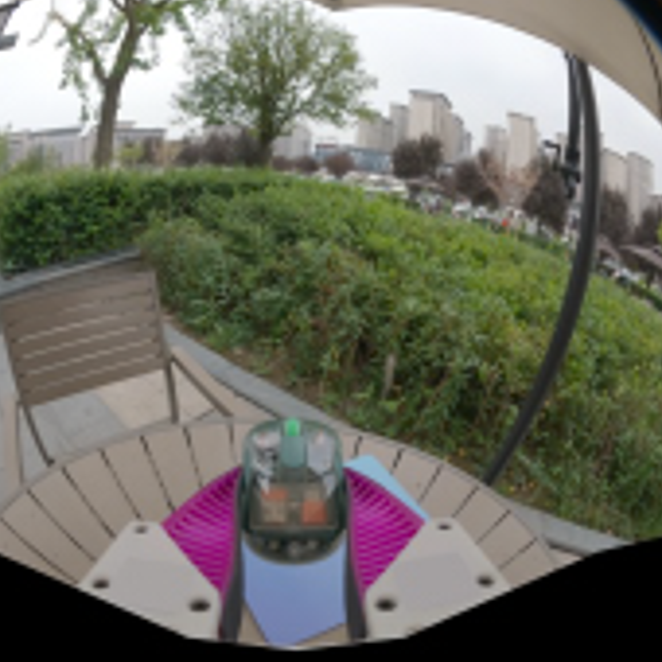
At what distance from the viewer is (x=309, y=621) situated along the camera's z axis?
0.250 metres

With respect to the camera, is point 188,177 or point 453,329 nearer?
point 453,329

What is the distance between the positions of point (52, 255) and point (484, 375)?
11.146 ft

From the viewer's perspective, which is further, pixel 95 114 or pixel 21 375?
pixel 95 114

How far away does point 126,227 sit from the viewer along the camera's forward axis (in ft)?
9.217

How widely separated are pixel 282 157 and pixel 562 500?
20.430 feet

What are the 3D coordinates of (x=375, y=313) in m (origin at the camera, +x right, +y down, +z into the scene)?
(0.237, -0.093, 1.787)

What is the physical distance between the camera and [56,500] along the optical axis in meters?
0.291

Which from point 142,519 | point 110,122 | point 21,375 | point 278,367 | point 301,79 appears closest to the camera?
point 142,519

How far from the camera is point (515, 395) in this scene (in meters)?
1.360

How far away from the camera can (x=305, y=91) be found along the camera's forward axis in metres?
4.595

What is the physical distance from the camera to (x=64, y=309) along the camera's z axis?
68.4cm

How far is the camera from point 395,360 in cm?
168.5

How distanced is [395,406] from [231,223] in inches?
72.13

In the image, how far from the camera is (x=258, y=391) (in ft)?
5.901

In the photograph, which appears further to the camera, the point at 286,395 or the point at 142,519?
the point at 286,395

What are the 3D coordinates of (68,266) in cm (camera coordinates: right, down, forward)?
(-236.1, -61.6, 237.3)

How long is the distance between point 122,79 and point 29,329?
4556 mm

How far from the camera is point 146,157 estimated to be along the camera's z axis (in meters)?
4.354

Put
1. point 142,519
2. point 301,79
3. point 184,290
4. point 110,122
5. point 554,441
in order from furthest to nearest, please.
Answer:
point 301,79
point 110,122
point 184,290
point 554,441
point 142,519

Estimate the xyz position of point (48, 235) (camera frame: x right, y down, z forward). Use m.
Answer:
(-2.453, -0.884, 2.132)

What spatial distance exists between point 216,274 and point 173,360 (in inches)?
55.28

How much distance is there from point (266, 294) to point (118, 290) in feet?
4.427
